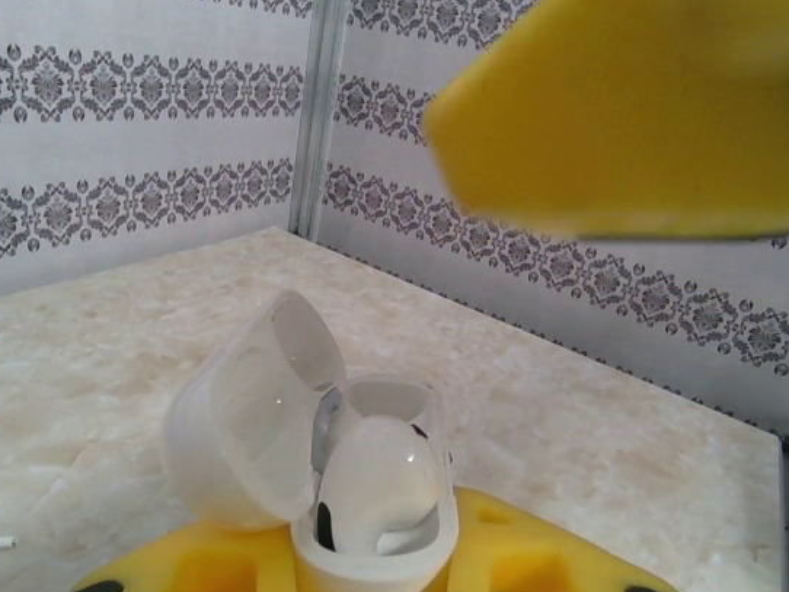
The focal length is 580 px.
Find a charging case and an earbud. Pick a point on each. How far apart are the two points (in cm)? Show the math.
Charging case: at (252, 426), depth: about 7.3 cm
Earbud: at (382, 485), depth: about 7.1 cm
Gap in the image plane: about 1.8 cm
Depth gap = 7.3 - 7.1 = 0.2 cm
Total distance = sqrt(gap in the image plane^2 + depth gap^2) = sqrt(1.8^2 + 0.2^2) = 1.8 cm
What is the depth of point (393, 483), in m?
0.071
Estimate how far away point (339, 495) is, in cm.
7.2
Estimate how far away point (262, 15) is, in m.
0.742
